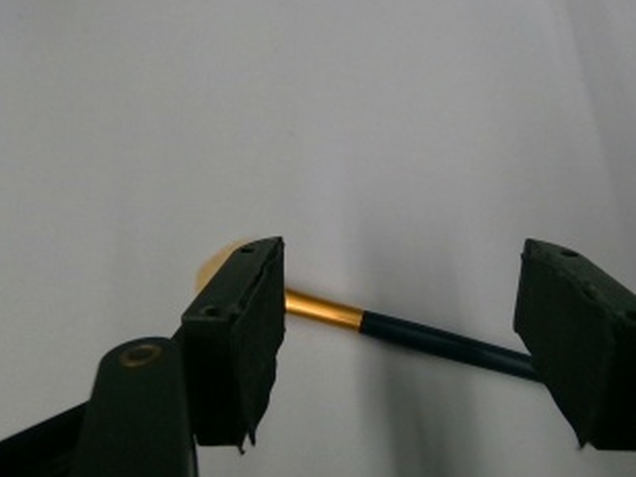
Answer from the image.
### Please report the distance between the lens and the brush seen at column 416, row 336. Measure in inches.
5.1 in or so.

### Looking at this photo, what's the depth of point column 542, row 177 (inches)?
About 5.5 in from the camera.

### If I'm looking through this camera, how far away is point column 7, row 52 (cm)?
19.2 cm.

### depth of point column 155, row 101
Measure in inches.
Its depth is about 6.8 in.

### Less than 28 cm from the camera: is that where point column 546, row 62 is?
Yep

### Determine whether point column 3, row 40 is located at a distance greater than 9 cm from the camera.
Yep

